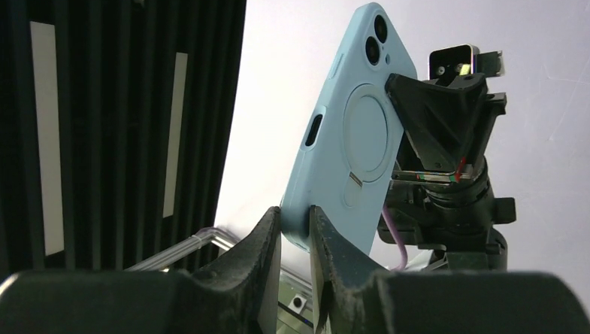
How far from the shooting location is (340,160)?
168 millimetres

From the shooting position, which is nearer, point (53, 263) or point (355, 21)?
point (355, 21)

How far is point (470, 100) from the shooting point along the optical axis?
249 millimetres

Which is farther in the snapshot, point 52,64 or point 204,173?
point 204,173

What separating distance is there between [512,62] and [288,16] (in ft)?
1.538

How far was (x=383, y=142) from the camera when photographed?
20.2 cm

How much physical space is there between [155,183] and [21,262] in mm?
815

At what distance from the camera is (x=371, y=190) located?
0.191 m

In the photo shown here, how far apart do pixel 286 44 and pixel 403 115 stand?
0.624 m

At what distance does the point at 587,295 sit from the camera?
1.897 ft

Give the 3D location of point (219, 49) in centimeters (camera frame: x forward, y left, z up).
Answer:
(228.7, 52.5, 82.2)

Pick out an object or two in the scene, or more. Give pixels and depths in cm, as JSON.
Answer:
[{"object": "phone case", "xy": [352, 132], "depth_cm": 17.7}]

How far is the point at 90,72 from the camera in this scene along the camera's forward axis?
5.225 feet

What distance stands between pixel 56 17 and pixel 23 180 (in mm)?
754

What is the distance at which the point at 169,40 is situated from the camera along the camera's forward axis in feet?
6.132

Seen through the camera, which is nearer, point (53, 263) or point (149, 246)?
point (53, 263)

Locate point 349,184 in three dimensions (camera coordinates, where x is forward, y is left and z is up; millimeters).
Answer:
(175, -29, -10)

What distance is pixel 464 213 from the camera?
296 millimetres
